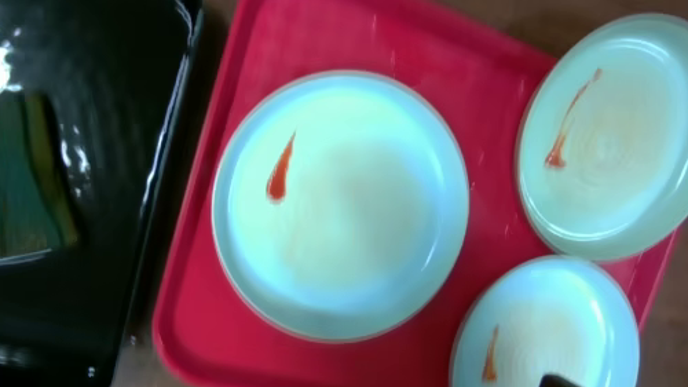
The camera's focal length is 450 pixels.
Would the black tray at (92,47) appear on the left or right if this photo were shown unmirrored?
left

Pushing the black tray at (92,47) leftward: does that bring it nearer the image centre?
no

